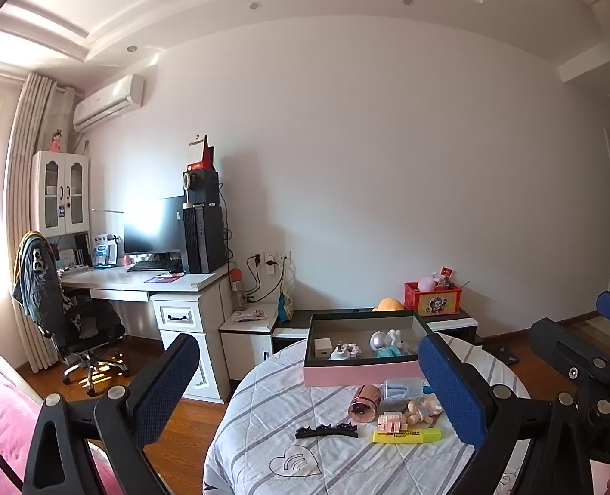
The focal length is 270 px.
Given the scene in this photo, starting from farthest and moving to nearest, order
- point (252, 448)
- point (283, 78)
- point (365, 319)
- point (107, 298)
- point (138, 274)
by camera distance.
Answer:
point (283, 78) → point (138, 274) → point (107, 298) → point (365, 319) → point (252, 448)

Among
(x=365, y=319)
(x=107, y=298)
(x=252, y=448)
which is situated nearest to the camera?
(x=252, y=448)

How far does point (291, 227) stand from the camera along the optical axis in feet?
5.454

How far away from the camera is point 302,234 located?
1.660 m

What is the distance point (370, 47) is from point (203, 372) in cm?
238.6

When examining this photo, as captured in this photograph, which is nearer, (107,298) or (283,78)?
(107,298)

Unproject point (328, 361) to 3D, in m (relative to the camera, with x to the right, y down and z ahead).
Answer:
(0.043, 0.207, 0.452)

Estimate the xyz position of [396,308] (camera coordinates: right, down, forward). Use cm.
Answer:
(49.6, 32.9, 135.4)

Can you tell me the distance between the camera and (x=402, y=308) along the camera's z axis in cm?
137.7

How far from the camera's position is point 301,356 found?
56.8 cm

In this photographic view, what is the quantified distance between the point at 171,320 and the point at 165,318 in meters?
0.036

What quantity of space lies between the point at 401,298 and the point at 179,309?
1346 mm

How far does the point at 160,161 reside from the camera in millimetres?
1691

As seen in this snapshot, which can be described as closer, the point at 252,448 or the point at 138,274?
the point at 252,448

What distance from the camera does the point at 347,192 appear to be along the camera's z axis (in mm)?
1614

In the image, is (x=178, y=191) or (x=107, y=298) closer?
(x=107, y=298)

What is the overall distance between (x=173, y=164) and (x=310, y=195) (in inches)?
40.34

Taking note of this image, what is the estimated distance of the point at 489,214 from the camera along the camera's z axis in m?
1.542

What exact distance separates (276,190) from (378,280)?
34.17 inches

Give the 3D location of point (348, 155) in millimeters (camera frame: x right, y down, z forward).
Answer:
(272, -585, 1590)

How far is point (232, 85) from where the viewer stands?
1.595 m

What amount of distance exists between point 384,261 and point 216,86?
1718 mm

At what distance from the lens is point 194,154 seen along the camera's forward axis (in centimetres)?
140.2
